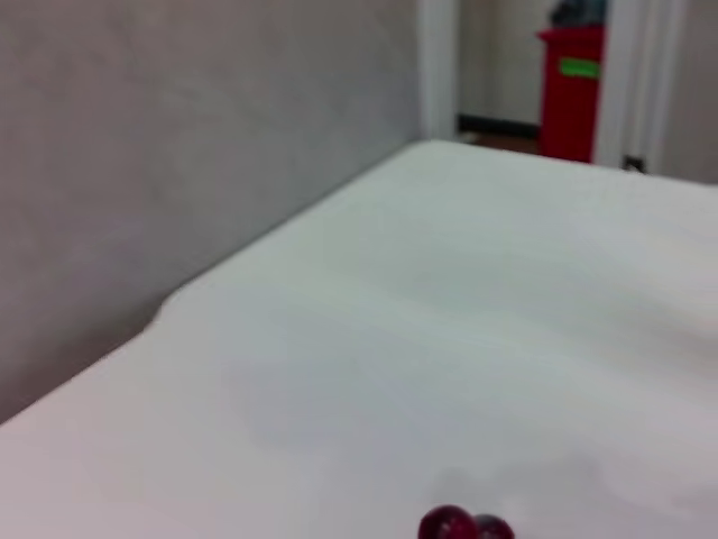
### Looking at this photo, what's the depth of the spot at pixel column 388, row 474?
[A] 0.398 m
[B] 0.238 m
A

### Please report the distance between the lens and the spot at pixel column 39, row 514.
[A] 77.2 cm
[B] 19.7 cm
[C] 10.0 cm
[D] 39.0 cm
D

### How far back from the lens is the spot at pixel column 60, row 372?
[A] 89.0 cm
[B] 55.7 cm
B

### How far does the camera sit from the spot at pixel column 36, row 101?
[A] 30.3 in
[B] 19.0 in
B

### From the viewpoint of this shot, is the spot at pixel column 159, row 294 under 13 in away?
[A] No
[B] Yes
A

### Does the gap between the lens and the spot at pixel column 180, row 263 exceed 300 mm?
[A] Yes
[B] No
A

